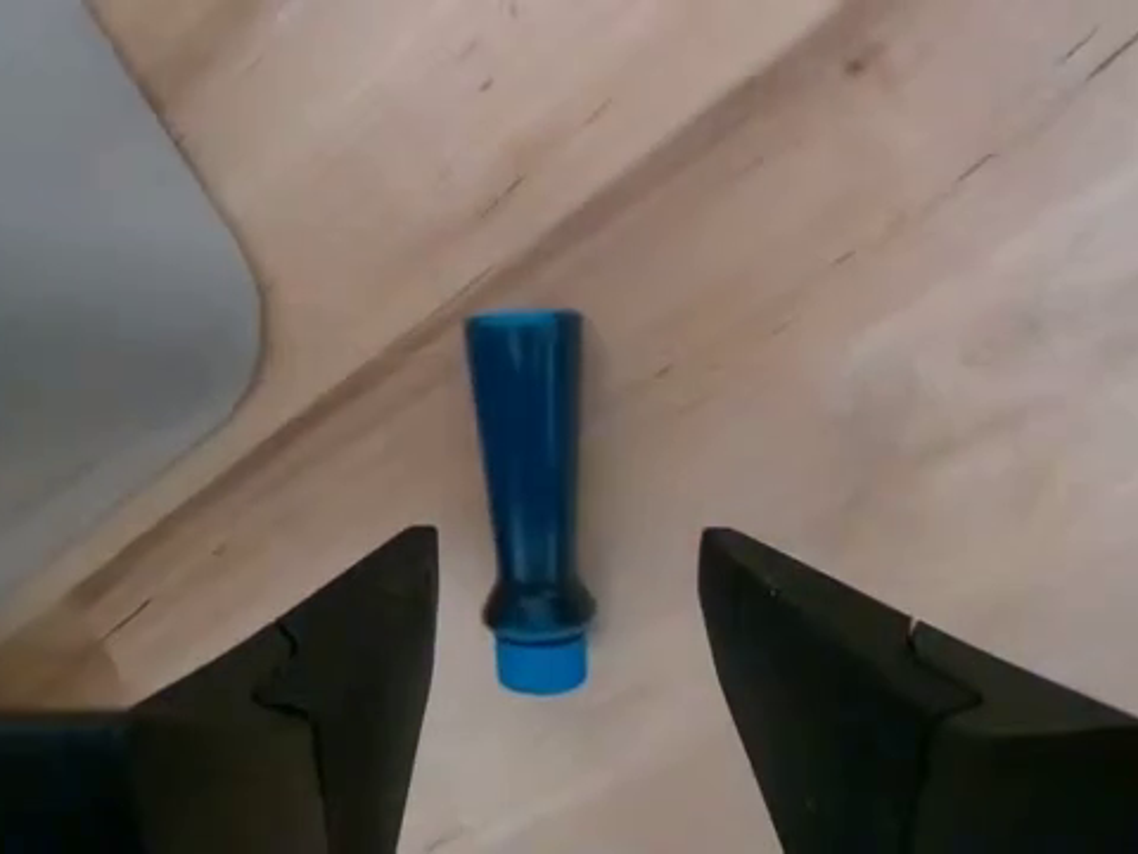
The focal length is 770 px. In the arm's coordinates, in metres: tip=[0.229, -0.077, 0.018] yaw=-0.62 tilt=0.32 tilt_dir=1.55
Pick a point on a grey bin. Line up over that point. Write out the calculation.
Grey bin: at (50, 311)
Where the gripper would land: (593, 517)
Error right in the image ≈ -0.069 m
Error up in the image ≈ 0.036 m
Image right, in the arm's axes = (cos(yaw), sin(yaw)) = (cos(-0.62), sin(-0.62)) = (0.814, -0.581)
Image up, in the arm's axes = (-sin(yaw), cos(yaw)) = (0.581, 0.814)
Move = error right × image right + error up × image up = -0.069 × (0.814, -0.581) + 0.036 × (0.581, 0.814) = (-0.035, 0.069) m
New position = tip + move = (0.229, -0.077) + (-0.035, 0.069) = (0.194, -0.008) m
Length of the move = √((-0.035)² + 0.069²) = 0.077 m
Lined up already (within 0.02 m)? 0.077 ≥ 0.02, so no
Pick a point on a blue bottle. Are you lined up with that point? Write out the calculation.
Blue bottle: at (522, 527)
Where the gripper would land: (593, 517)
Error right in the image ≈ -0.011 m
Error up in the image ≈ 0.001 m
Image right, in the arm's axes = (cos(yaw), sin(yaw)) = (cos(-0.62), sin(-0.62)) = (0.814, -0.581)
Image up, in the arm's axes = (-sin(yaw), cos(yaw)) = (0.581, 0.814)
Move = error right × image right + error up × image up = -0.011 × (0.814, -0.581) + 0.001 × (0.581, 0.814) = (-0.008, 0.007) m
New position = tip + move = (0.229, -0.077) + (-0.008, 0.007) = (0.221, -0.070) m
Length of the move = √((-0.008)² + 0.007²) = 0.011 m
Lined up (within 0.02 m)? 0.011 < 0.02, so yes
